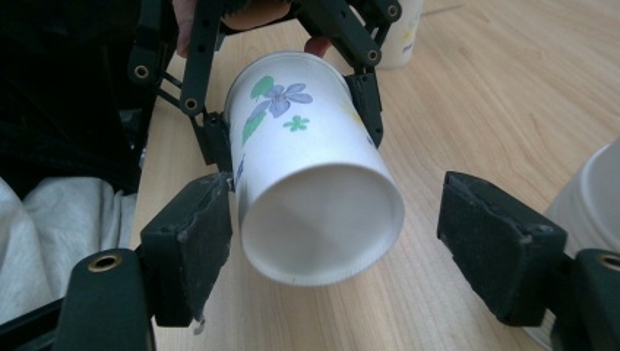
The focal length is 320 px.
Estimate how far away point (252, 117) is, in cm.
12.2
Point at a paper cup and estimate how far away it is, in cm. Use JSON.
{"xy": [322, 208], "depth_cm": 10.3}
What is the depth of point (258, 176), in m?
0.10
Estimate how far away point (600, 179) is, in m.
0.11
